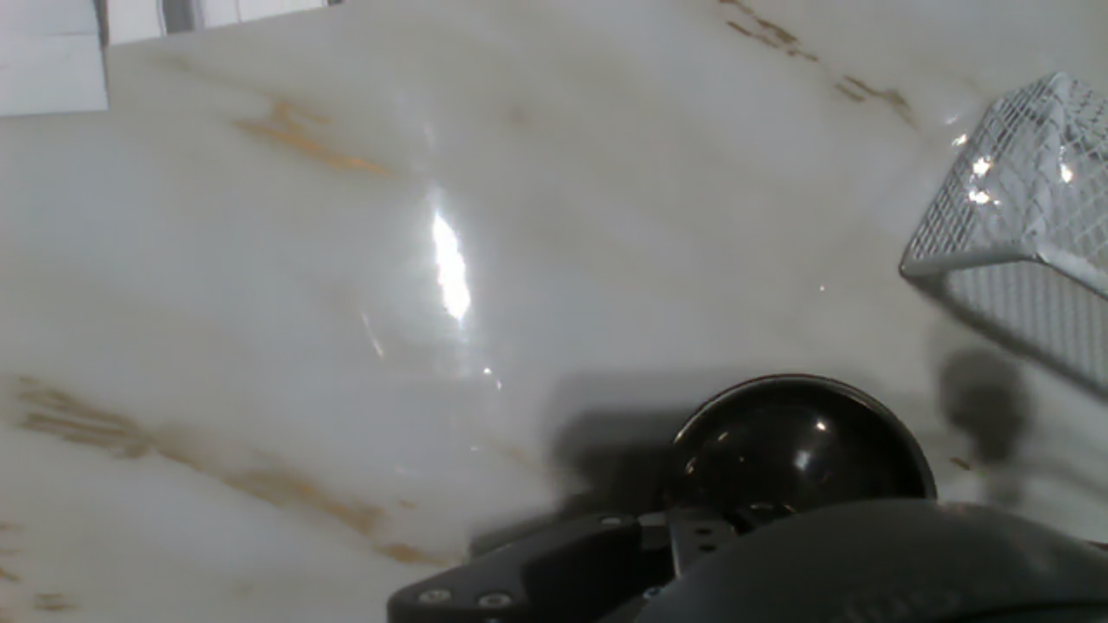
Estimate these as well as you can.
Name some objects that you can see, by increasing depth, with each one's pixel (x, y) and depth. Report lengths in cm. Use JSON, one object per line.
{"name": "silver wire mesh basket", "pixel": [1013, 241], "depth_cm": 17.8}
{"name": "black bowl", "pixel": [762, 450], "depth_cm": 21.4}

